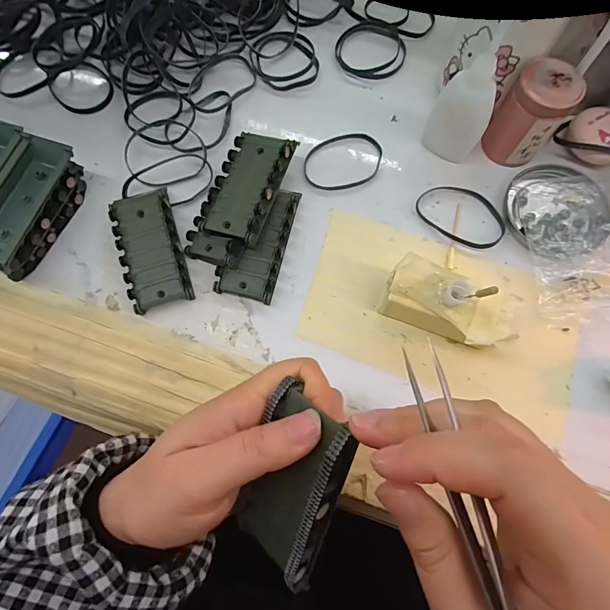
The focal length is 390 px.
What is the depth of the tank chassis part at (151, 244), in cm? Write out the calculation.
Edge pixels: (136, 195), (163, 304)
Actual span: about 8.4 cm
Apparent span = sqrt((163 - 136)^2 + (304 - 195)^2) = 112 px
Depth = focal length * actual span / apparent span = 390 * 8.4 / 112 = 29.2 cm
